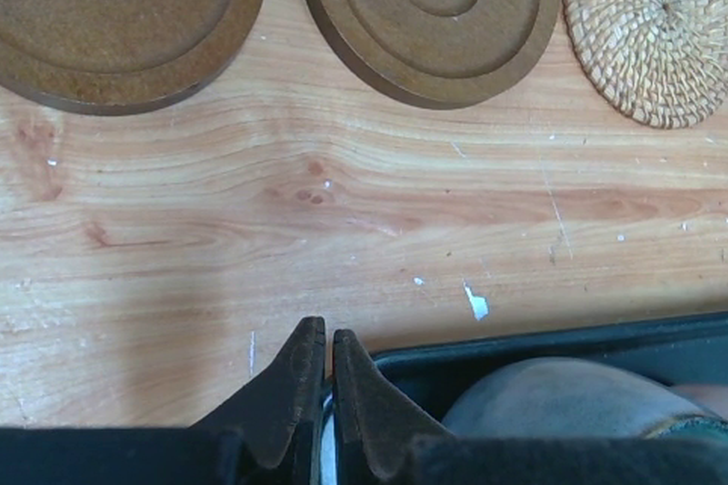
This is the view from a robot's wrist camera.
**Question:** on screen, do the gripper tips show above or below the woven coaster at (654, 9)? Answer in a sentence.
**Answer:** In the image, the gripper tips are below the woven coaster at (654, 9).

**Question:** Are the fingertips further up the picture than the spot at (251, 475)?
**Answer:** Yes.

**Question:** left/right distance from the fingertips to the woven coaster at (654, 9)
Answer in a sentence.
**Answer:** With respect to the gripper tips, the lateral displacement of the woven coaster is 144 mm right.

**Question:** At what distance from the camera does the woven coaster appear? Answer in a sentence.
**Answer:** The z-distance from the camera to the woven coaster is 265 mm.

